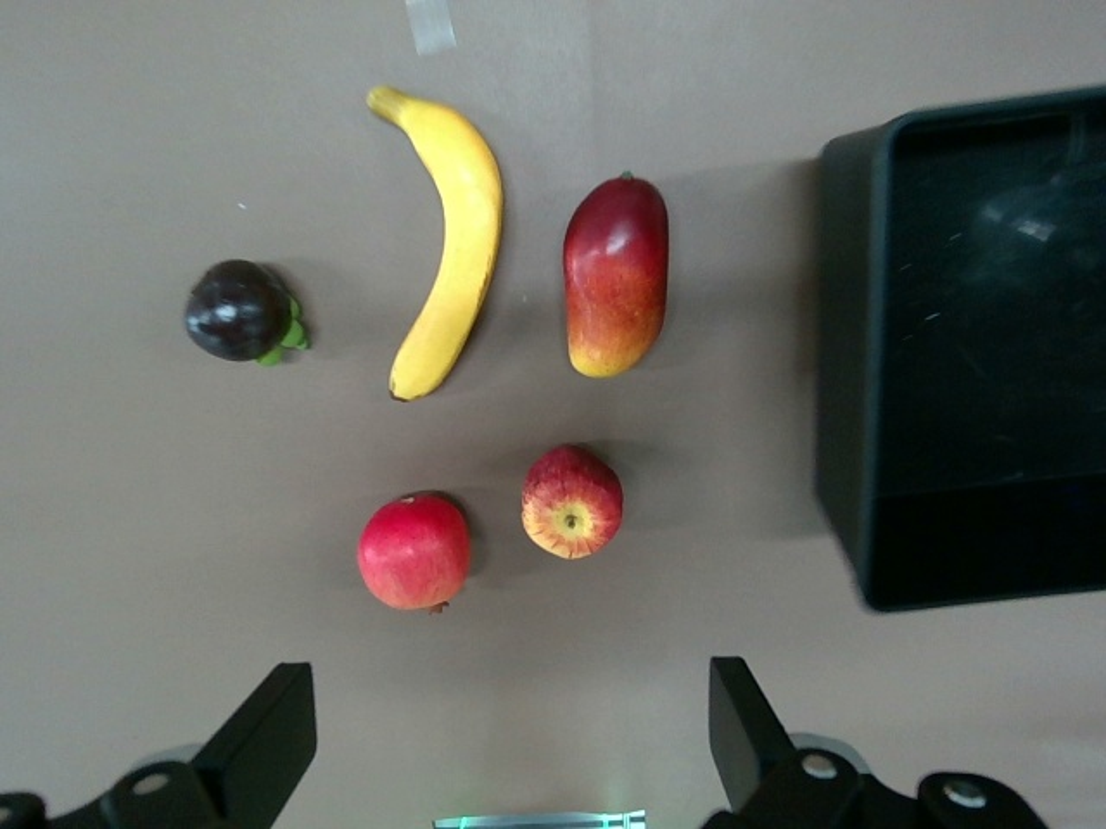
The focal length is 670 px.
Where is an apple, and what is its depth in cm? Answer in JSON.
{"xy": [571, 491], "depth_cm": 42.9}
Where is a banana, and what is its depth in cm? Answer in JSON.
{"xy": [455, 154], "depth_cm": 38.2}
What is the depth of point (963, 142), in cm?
39.5
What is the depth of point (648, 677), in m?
0.55
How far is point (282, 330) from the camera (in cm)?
42.1
